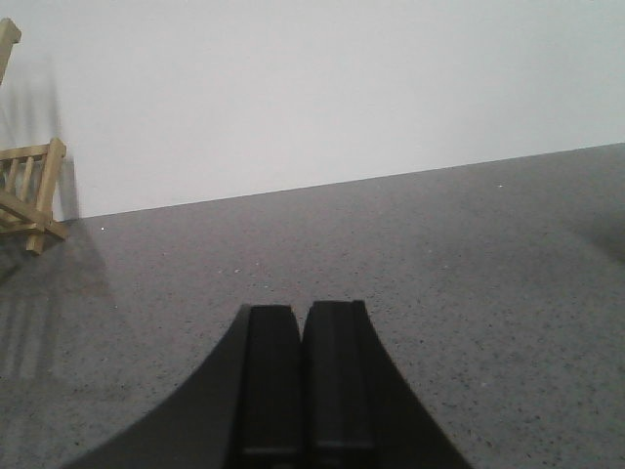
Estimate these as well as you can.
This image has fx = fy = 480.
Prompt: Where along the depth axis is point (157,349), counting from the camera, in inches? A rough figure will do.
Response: 14 in

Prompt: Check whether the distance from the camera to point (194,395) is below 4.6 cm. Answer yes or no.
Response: No

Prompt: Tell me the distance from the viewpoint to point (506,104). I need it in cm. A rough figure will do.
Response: 69 cm

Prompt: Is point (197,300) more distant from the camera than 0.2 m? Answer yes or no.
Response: Yes

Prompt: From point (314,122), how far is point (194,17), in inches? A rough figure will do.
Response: 8 in

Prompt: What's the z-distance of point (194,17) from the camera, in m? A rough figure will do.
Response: 0.65 m

